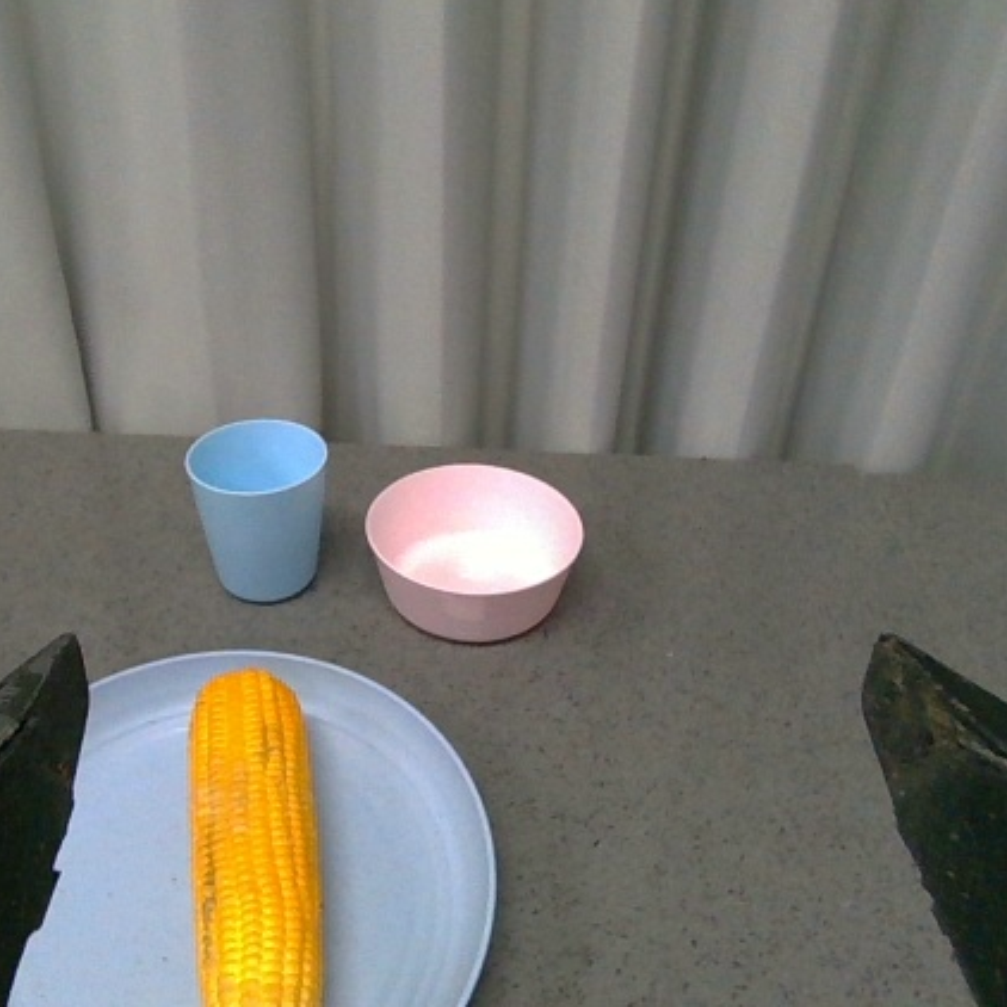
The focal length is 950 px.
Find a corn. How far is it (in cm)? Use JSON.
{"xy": [258, 893], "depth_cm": 32.6}
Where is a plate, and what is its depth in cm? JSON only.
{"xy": [406, 841], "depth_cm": 39.0}
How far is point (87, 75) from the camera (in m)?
0.587
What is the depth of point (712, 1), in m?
0.564
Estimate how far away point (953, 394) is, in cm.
65.5
